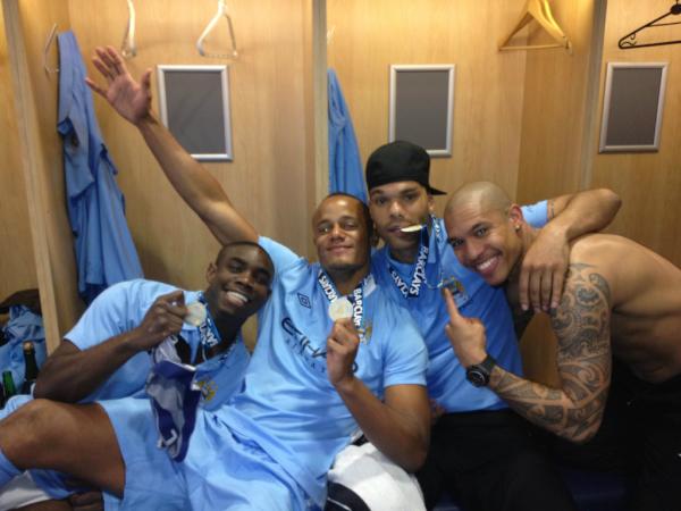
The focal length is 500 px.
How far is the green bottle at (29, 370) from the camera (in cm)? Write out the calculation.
Edge pixels: (30, 340), (28, 393)
Actual size ≈ 24.6 cm
Size in the image = √((30 - 28)² + (393 - 340)²) = 53 px
Depth = focal length × actual size / size in the image = 500 × 24.6 / 53 = 232.1 cm
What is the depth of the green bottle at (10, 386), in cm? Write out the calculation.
Edge pixels: (6, 370), (9, 397)
Actual size ≈ 12.7 cm
Size in the image = √((9 - 6)² + (397 - 370)²) = 27 px
Depth = focal length × actual size / size in the image = 500 × 12.7 / 27 = 235.2 cm
